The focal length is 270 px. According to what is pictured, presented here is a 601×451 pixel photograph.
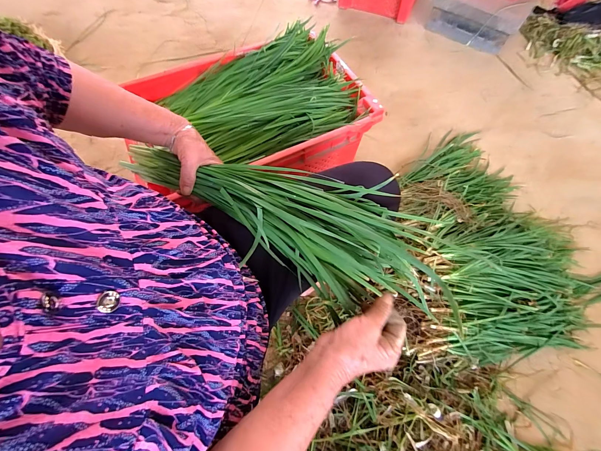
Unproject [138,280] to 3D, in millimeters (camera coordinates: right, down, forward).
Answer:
(-130, 44, 217)

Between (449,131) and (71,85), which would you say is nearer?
(71,85)

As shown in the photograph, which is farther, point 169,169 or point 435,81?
point 435,81

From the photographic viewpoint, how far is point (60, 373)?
16.2 cm

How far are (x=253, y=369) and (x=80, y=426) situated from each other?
0.659 feet

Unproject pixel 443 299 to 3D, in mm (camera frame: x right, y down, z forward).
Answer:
(337, 175, 637)

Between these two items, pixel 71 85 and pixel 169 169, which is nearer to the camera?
pixel 71 85

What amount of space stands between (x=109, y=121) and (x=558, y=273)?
3.842ft

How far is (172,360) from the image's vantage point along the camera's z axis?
21.3 centimetres

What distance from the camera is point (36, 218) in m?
0.18

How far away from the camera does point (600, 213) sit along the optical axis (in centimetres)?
95.7

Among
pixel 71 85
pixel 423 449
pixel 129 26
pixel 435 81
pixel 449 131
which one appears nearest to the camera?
pixel 71 85

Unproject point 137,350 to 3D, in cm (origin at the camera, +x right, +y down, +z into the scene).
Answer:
(-11.9, 9.2, 19.8)

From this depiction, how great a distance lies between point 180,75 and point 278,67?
291 mm

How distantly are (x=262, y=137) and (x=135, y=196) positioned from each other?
45.1cm

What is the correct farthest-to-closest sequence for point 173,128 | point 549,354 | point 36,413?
point 549,354
point 173,128
point 36,413

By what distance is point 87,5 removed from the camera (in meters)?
1.57

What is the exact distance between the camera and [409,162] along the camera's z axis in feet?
3.34

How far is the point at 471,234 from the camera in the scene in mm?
759

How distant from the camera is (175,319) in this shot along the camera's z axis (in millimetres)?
236

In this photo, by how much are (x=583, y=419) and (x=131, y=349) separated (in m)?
1.08

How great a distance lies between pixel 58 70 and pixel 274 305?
425mm

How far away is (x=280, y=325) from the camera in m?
0.76
